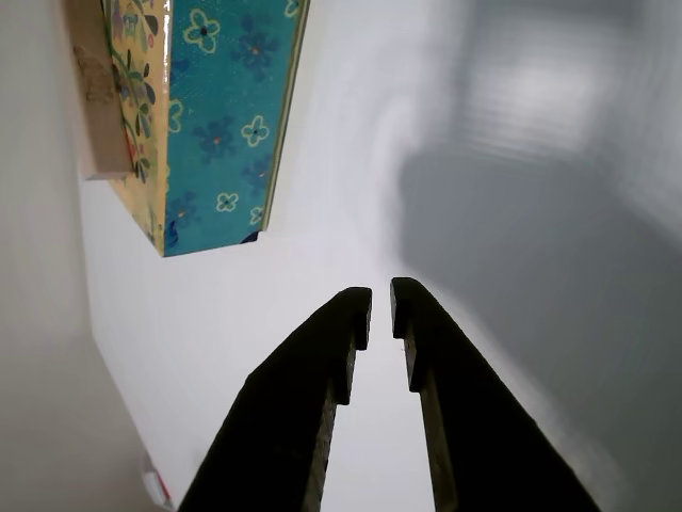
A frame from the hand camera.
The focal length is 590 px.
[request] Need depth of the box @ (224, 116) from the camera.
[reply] That's 186 millimetres.
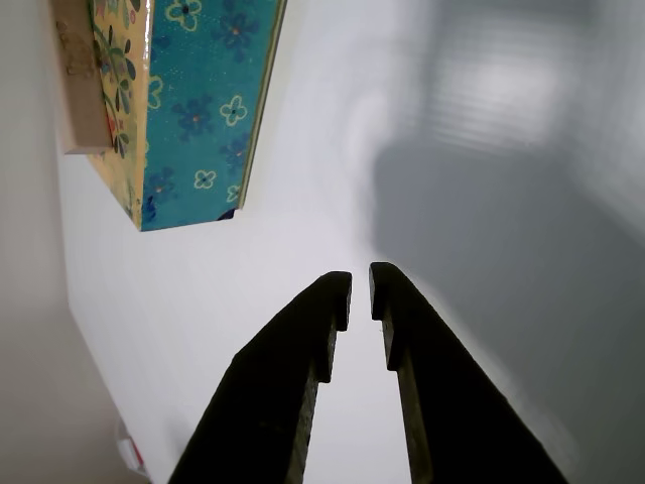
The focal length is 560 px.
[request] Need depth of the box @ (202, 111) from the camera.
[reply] That's 182 millimetres.
